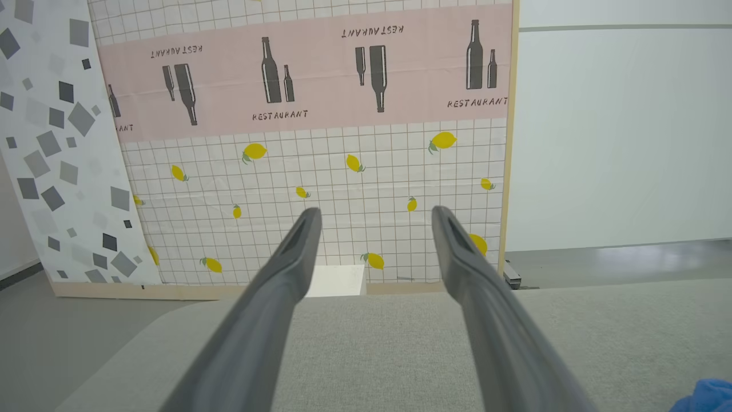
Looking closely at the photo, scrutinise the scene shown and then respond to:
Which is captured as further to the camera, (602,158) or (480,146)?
(602,158)

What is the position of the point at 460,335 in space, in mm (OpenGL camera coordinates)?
(123, -177, -348)

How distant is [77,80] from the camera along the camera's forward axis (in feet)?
2.82

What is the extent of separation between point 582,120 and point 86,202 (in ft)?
5.94

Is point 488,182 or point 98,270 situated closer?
point 488,182

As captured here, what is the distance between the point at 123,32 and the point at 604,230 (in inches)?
70.57

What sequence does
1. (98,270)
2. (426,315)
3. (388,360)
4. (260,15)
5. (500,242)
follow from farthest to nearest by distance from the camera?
(98,270) → (500,242) → (260,15) → (426,315) → (388,360)

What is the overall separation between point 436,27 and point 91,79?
1078 millimetres

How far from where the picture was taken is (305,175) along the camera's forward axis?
35.40 inches

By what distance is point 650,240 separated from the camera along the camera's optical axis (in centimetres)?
105.0

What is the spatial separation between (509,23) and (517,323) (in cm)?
92.4

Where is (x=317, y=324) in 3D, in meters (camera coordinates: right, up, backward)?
(-0.066, -0.182, -0.391)

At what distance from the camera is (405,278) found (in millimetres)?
978

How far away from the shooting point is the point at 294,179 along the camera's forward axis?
905 millimetres

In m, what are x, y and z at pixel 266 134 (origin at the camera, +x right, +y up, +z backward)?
(-0.302, 0.191, -0.870)

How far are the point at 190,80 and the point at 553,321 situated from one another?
1.05m

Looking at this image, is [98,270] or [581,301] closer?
[581,301]

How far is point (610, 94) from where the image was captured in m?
0.92

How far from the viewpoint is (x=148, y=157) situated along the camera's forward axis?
92.0 cm

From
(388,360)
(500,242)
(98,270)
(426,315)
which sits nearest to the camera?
(388,360)

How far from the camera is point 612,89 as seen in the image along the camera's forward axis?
0.92 metres

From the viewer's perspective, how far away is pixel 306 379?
303 millimetres

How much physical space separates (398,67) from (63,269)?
1551mm
